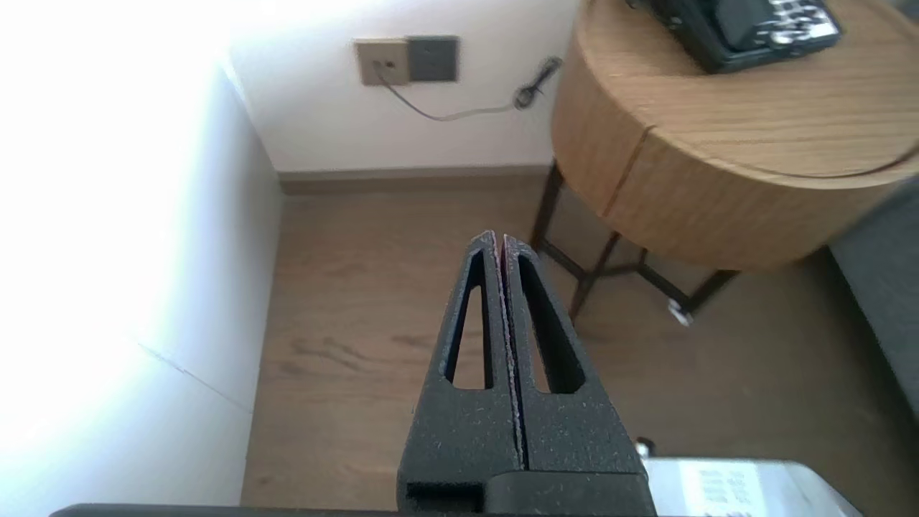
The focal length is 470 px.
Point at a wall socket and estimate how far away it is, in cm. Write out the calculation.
Location: (384, 51)
Edges: (358, 62), (407, 60)
Span in pixels = √((407 - 358)² + (62 - 60)²) = 49 px
Actual span ≈ 8.7 cm
Distance from the camera = focal length × actual span / span in pixels = 470 × 8.7 / 49 = 83.4 cm
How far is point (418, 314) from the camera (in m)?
0.970
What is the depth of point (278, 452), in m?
0.842
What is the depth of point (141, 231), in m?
0.562
